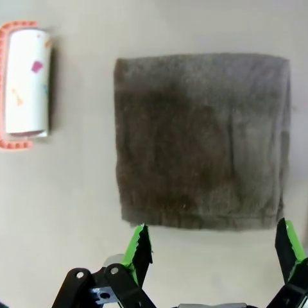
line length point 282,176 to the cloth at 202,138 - 8.2 cm.
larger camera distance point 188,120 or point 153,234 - Point 153,234.
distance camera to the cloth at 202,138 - 19.7 cm.
